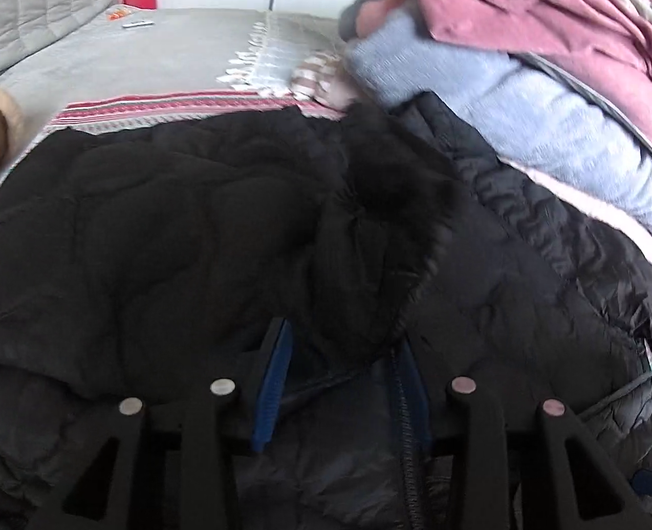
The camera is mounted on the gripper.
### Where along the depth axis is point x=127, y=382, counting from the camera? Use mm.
Approximately 108 mm.

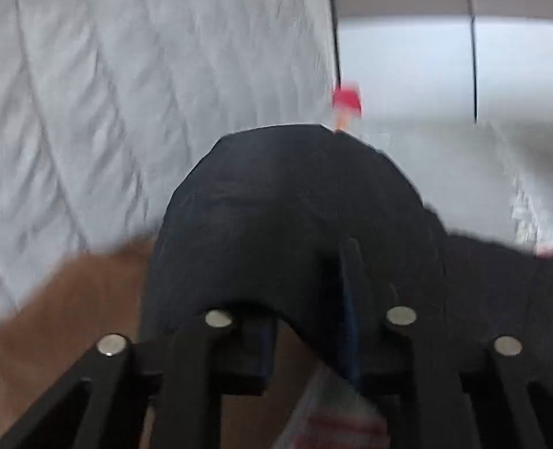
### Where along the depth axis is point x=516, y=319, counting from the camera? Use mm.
Approximately 282 mm.

